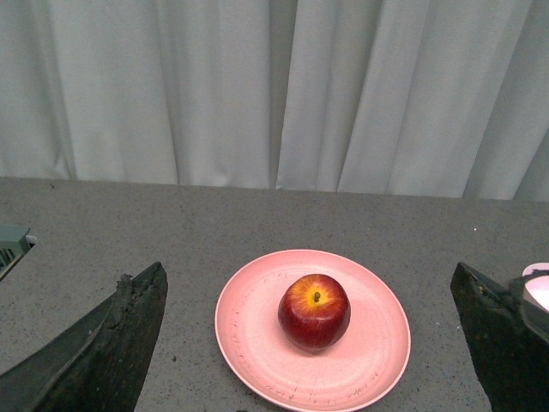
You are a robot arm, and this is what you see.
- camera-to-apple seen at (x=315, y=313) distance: 13.9 inches
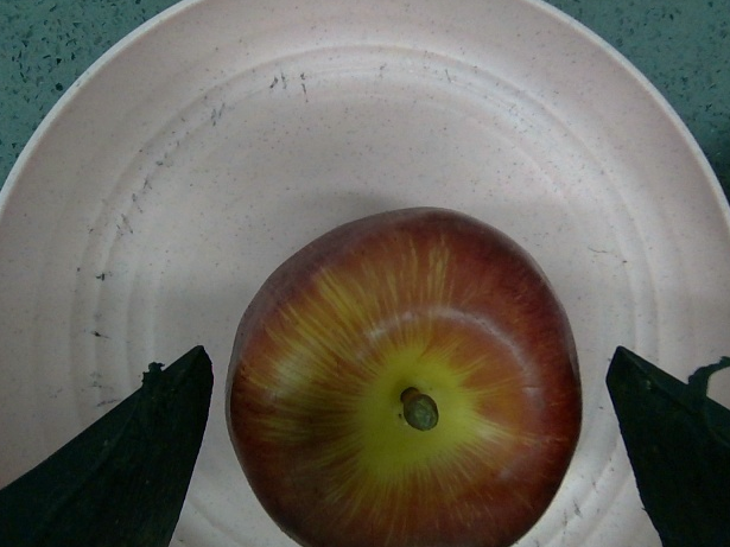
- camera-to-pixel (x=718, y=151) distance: 7.1 inches
